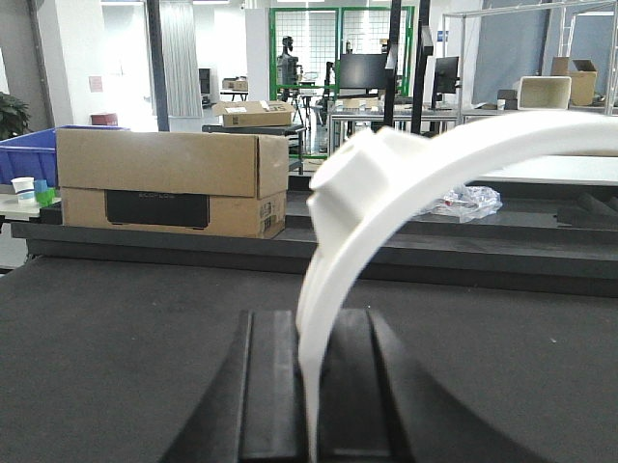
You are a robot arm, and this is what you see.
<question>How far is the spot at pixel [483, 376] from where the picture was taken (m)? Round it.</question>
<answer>approximately 0.68 m</answer>
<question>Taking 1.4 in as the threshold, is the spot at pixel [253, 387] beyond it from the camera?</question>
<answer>yep</answer>
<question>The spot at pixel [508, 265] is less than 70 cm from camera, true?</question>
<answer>nope</answer>
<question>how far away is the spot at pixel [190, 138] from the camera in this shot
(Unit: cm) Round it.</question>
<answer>approximately 98 cm</answer>
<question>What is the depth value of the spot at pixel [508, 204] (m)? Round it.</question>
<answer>approximately 1.71 m</answer>
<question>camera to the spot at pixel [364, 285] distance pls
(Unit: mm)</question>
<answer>approximately 954 mm</answer>
